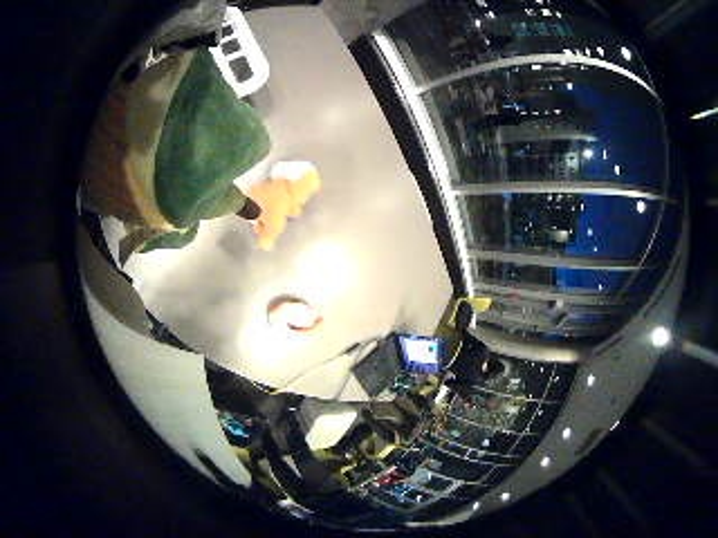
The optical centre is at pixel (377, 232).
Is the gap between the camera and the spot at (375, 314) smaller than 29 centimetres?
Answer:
No
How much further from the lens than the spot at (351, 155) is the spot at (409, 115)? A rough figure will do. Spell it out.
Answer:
Eighty-six centimetres
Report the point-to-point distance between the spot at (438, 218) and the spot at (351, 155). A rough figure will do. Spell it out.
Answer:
Two hundred eleven centimetres
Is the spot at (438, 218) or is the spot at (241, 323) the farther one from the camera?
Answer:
The spot at (438, 218)
